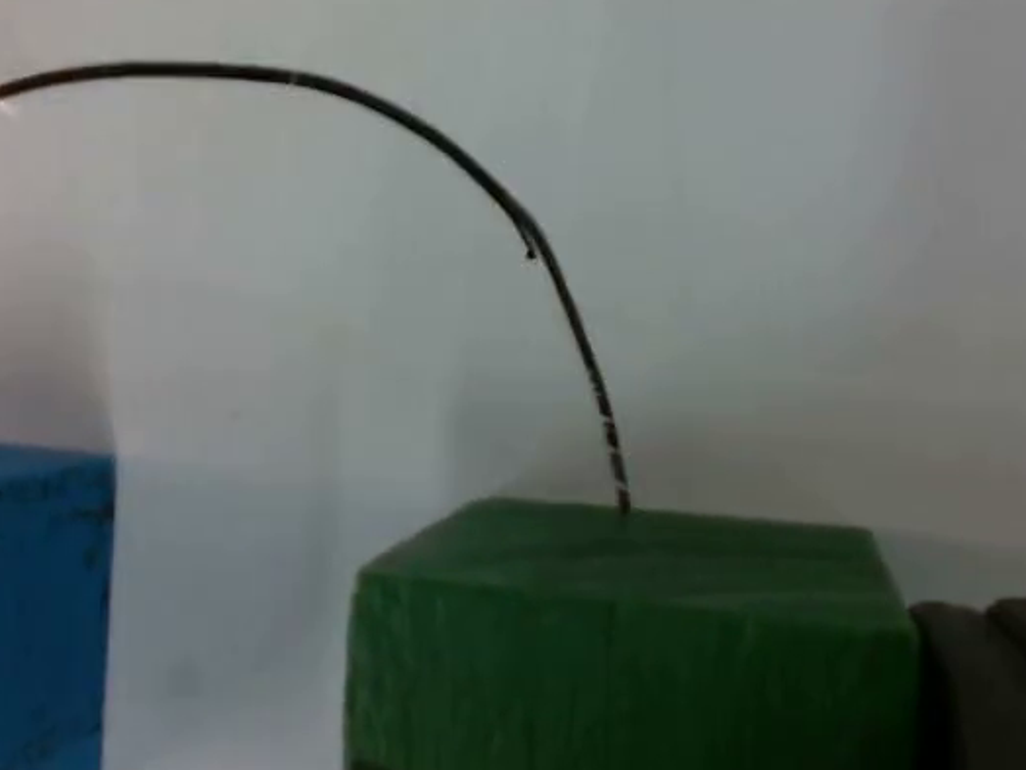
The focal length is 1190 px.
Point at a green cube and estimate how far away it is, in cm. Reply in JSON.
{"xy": [553, 655], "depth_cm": 11.0}
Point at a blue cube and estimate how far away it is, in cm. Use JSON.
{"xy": [0, 528], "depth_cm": 14.5}
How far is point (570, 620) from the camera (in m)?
0.109
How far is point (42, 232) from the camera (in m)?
0.176
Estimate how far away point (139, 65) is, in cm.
17.1
